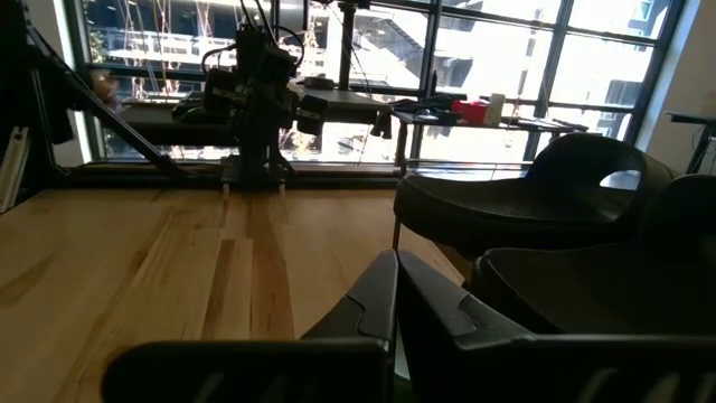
The surface at <349, 105> is at a depth of 108.0 centimeters.
Looking at the surface at <270, 298> and the surface at <160, 131>, the camera sits closer to the surface at <270, 298>.
The depth of the surface at <131, 25> exceeds that of the surface at <59, 169> by 214.3 centimeters.
The z-distance from the camera to the surface at <407, 96> is 365.0 centimeters.
In camera coordinates, the surface at <505, 320> has a depth of 6.5 centimeters.
The actual distance between the surface at <270, 298> and the surface at <160, 131> is close to 77.7 centimeters.
A straight line from the surface at <131, 25> to the surface at <505, 320> would be 360.2 centimeters long.
